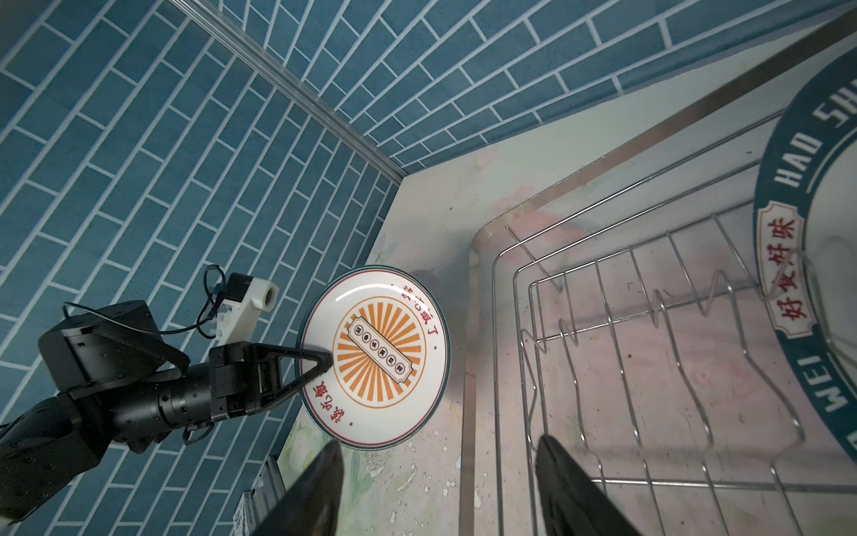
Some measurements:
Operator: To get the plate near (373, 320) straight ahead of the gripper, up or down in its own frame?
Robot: It's down in the gripper's frame.
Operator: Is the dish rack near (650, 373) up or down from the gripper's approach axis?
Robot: Shift down.
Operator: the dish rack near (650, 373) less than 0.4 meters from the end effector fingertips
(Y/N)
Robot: Y
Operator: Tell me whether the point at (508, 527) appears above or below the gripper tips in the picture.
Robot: In the picture, the point at (508, 527) is below the gripper tips.
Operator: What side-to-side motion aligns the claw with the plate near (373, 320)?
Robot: Should be 6.4 centimeters to the left.
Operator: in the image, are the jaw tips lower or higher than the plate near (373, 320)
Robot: In the image, the jaw tips appear lower than the plate near (373, 320).
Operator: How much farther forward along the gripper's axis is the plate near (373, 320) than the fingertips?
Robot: That'd be 21.4 centimeters.
